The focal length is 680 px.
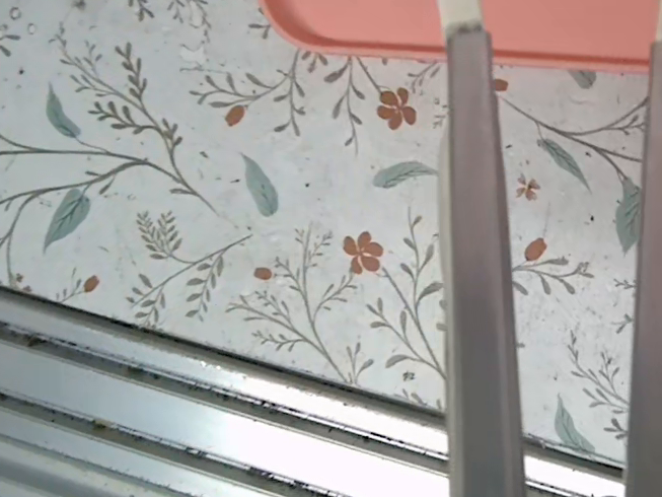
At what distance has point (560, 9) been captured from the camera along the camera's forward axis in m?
0.281

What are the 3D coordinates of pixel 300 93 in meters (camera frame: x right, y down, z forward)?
(-0.010, -0.067, 0.339)

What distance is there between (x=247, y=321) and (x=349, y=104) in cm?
10.5

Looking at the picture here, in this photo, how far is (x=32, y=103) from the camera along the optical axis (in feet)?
1.316

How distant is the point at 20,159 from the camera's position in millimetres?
404

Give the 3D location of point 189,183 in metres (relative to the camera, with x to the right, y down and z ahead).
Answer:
(-0.060, -0.029, 0.364)

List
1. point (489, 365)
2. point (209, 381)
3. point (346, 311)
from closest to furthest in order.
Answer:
point (489, 365) < point (346, 311) < point (209, 381)

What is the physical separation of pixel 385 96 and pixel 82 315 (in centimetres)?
18.2

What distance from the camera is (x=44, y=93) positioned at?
0.398m

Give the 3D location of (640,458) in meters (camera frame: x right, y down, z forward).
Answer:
(0.032, 0.021, 0.067)

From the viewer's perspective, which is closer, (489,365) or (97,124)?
(489,365)

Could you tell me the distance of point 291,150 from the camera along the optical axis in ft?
1.118

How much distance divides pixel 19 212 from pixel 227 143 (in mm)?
112

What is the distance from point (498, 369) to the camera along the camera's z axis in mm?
74

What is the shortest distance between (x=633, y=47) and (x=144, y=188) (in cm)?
23.8

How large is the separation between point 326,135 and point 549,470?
0.572 feet

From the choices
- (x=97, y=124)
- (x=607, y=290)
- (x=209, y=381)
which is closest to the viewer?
(x=607, y=290)

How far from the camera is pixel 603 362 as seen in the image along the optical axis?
0.276 metres

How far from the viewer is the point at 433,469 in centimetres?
31.1

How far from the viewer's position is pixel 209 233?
1.179 ft

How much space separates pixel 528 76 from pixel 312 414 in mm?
177

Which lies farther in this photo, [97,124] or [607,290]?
[97,124]

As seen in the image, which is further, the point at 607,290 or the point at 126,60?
the point at 126,60
